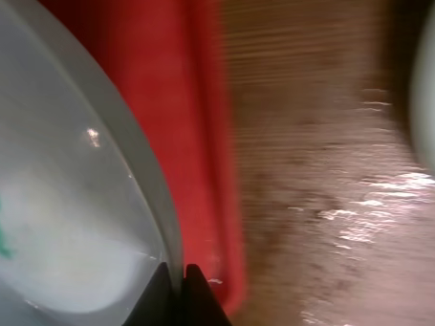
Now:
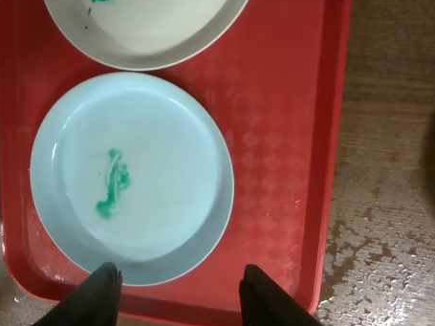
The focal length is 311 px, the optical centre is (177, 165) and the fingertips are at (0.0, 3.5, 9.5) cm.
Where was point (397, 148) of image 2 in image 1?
[332, 43]
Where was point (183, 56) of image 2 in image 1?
out of view
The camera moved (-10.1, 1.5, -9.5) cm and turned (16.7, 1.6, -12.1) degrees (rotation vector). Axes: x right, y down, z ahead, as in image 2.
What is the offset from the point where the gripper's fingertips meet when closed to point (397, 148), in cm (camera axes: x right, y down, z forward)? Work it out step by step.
Same point in image 1: (332, 43)
Lens distortion: small
With the camera's turn undone = (332, 43) rotated by (-16.7, -1.6, 12.1) degrees = (325, 171)
Parallax in x = 325 - 397 = -72 px
Pixels from centre = 325 - 177 = 148 px
Depth = (focal length * move right - pixels from centre * move ahead) / parallax = (311 * (-10.1) - 148 * (-9.5)) / (-72) = (-3141.1 - (-1406)) / (-72) = -1735.1 / (-72) = 24.1 cm
Right of the camera = (x - centre x) * depth / focal length = (397 - 177) * 24.1 / 311 = 17.0 cm
Down from the camera = (y - centre y) * depth / focal length = (148 - 165) * 24.1 / 311 = -1.3 cm
Offset = (right, down, depth) - fingertips = (17.0, -1.3, 24.1) - (0.0, 3.5, 9.5) = (17.0, -4.8, 14.6) cm
Between the fingers? no
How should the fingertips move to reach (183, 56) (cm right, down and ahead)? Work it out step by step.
Same point in image 1: out of view, so can't triangulate
Depth by eye: about 25.3 cm
Right of the camera = (x - centre x) * depth / focal length = (183 - 177) * 25.3 / 311 = 0.5 cm
Down from the camera = (y - centre y) * depth / focal length = (56 - 165) * 25.3 / 311 = -8.9 cm
Offset = (right, down, depth) - fingertips = (0.5, -8.9, 25.3) - (0.0, 3.5, 9.5) = (0.5, -12.4, 15.8) cm
Between the fingers? no
